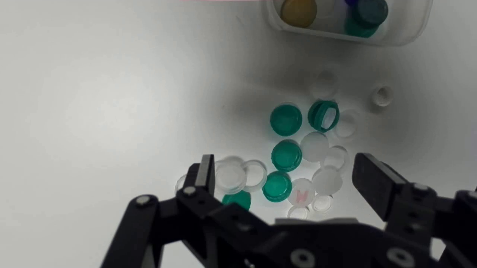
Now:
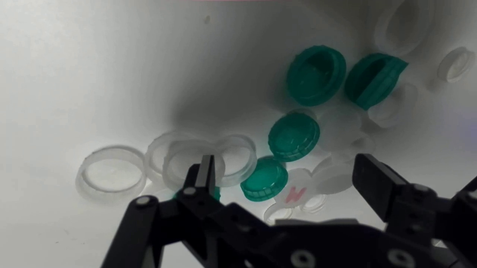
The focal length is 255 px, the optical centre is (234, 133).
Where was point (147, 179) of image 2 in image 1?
hidden
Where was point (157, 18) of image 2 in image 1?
[202, 110]
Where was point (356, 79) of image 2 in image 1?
[310, 116]
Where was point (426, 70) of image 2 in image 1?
[361, 102]
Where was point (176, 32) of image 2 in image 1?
[211, 114]
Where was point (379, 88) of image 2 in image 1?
[320, 118]
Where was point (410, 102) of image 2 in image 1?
[362, 122]
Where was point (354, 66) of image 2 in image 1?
[309, 109]
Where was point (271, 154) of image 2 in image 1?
[276, 170]
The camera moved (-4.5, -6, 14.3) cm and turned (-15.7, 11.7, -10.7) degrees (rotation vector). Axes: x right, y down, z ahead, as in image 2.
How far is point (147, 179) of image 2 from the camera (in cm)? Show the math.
Same point in image 1: hidden, so can't triangulate
Depth by eye ≈ 17.9 cm
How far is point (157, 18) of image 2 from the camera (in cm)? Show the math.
Same point in image 1: (202, 110)
Lens distortion: small
With the camera's turn undone = (202, 110) rotated by (15.7, -11.7, 10.7) degrees = (155, 21)
Shift in y = 21 - 18 = 3 px, too small to triangulate
Depth by eye ≈ 12.9 cm
